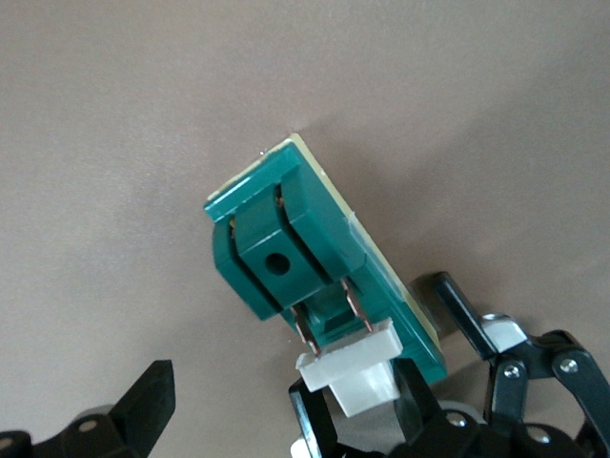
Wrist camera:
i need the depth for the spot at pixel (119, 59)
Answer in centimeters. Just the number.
14.5
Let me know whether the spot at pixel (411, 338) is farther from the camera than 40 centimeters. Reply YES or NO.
NO.
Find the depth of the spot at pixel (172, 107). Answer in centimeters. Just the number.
15.0
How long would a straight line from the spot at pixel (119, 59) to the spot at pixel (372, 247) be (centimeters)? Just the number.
12.6
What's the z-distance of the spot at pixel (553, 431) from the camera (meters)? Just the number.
0.094
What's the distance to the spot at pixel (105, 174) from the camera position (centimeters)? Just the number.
16.3
